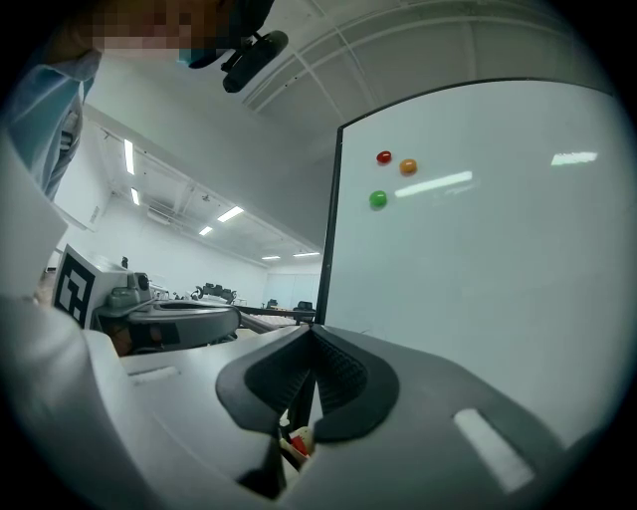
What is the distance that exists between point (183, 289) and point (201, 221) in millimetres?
2332

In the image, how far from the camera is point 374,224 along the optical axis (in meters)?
0.226

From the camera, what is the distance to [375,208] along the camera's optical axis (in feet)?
0.768

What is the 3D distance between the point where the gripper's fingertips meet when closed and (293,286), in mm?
5057

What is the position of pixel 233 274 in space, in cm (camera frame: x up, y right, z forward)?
(-78.6, -303.1, 501.3)

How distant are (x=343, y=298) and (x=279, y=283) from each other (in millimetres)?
5197

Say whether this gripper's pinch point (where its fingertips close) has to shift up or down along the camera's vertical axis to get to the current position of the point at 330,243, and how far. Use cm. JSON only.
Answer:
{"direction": "up", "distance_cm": 7.0}

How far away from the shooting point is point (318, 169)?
8.175 feet

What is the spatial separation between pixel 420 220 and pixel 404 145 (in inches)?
6.77

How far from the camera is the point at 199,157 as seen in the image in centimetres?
119.3

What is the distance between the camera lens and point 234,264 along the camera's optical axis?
502.9cm

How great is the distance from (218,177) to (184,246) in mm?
4454

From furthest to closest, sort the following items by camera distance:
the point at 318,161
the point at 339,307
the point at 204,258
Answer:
the point at 204,258
the point at 318,161
the point at 339,307

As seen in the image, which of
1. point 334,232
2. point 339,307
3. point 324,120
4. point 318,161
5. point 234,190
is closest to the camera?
point 339,307

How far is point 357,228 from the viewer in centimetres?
24.4

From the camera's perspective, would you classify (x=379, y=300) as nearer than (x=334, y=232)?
Yes

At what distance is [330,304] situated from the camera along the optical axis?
0.228 meters

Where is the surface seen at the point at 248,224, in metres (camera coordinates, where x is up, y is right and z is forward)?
(0.888, -2.176, 4.475)

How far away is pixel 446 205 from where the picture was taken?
163mm

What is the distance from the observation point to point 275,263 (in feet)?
17.382

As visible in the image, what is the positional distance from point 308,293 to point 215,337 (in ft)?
15.618

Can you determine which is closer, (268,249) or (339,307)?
(339,307)

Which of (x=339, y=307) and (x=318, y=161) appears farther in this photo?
(x=318, y=161)

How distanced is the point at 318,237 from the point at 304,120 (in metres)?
1.871

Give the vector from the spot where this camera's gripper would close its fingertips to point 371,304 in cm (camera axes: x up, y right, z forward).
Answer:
(-1.7, 8.0, 8.4)

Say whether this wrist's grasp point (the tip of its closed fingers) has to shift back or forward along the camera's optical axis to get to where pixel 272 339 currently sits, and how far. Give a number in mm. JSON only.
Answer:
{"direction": "back", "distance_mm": 25}

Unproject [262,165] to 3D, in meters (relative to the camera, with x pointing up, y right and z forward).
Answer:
(1.139, -0.720, 1.752)
